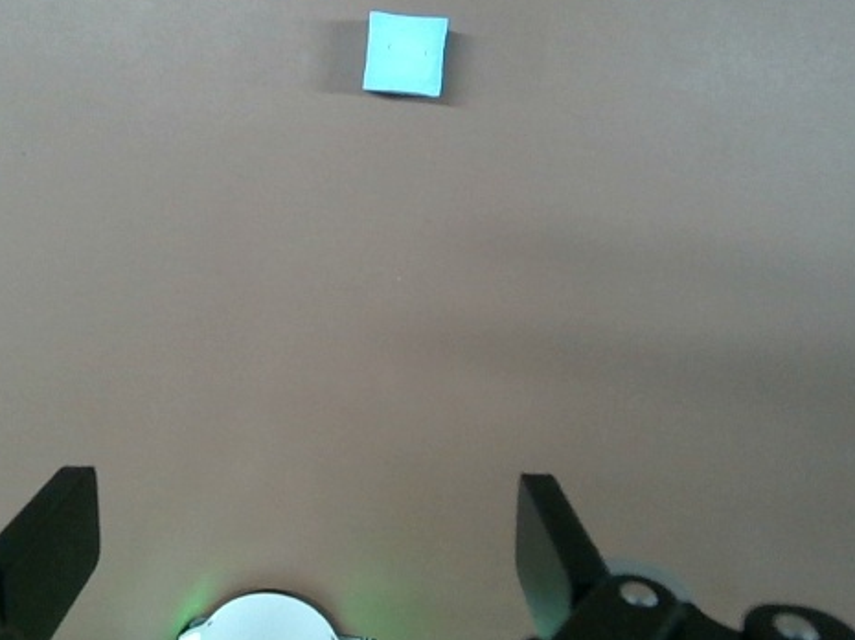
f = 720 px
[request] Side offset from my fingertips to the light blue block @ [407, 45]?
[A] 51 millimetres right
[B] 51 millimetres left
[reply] A
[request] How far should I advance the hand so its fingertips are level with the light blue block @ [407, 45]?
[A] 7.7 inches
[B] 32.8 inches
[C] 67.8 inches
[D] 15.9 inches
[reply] D
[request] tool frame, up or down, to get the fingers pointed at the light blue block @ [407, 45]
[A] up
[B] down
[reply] A
